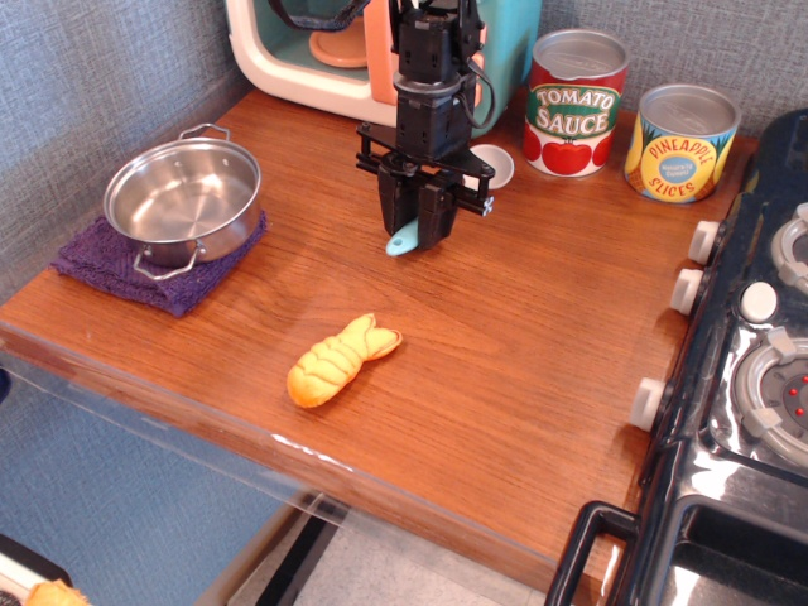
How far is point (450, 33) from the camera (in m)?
0.43
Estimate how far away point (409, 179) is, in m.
0.49
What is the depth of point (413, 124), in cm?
46.0
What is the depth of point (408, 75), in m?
0.44
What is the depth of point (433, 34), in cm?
42.4
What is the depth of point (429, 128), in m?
0.45
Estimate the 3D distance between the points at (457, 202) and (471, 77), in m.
0.08
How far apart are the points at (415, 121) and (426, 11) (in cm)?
6.2
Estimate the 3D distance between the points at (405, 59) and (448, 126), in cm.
5.0
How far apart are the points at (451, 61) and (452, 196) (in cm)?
8.1
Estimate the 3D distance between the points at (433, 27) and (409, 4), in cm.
3.8
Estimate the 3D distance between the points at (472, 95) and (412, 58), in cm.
5.5
